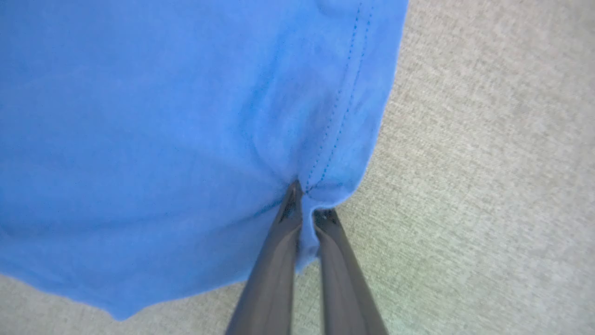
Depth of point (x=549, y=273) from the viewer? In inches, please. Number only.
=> 3.7
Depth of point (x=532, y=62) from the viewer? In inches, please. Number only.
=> 3.7
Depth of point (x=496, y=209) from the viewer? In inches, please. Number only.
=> 3.7
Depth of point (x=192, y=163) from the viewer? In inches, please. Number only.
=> 3.9
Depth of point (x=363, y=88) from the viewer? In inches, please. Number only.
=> 3.6
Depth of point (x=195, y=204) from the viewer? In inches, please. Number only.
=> 4.0
